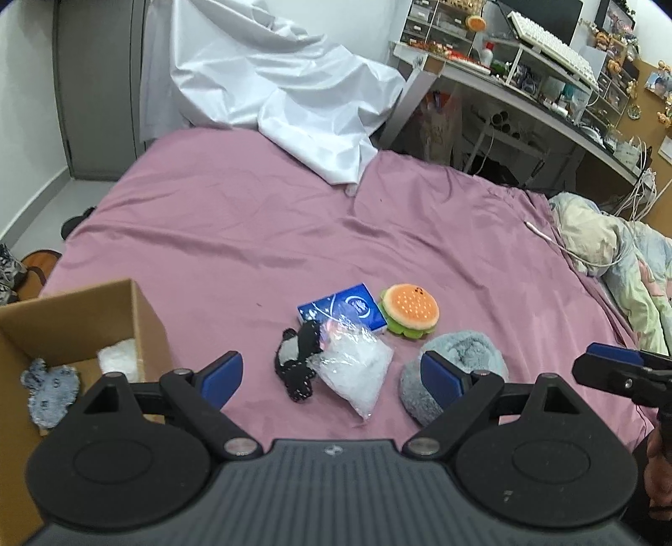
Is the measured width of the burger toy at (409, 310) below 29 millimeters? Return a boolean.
False
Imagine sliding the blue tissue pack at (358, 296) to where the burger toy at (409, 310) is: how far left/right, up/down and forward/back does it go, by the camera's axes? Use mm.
Right 51 millimeters, down 13 millimeters, back 7 millimeters
